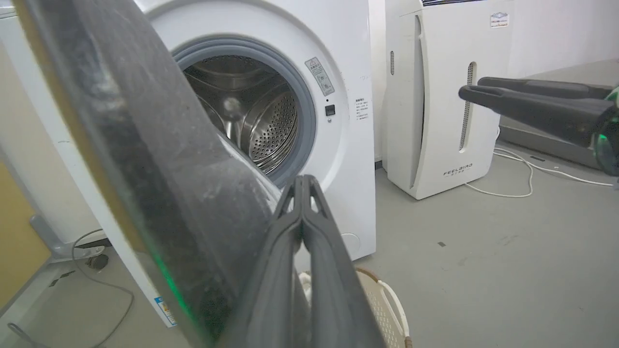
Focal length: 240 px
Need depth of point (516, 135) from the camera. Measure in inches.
~47.5 in
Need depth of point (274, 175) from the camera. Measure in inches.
~21.8 in
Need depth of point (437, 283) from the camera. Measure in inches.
~24.7 in
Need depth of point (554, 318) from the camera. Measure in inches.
~19.3 in
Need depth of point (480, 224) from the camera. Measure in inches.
~30.9 in
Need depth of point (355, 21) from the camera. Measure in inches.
~17.6 in
